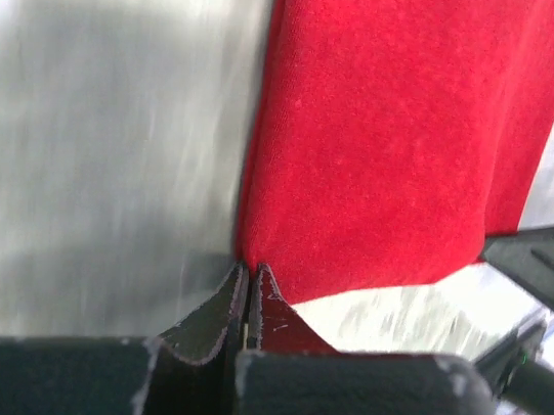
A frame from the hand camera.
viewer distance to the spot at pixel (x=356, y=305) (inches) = 8.5
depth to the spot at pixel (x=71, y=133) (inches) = 4.0
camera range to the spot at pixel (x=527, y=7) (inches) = 7.9
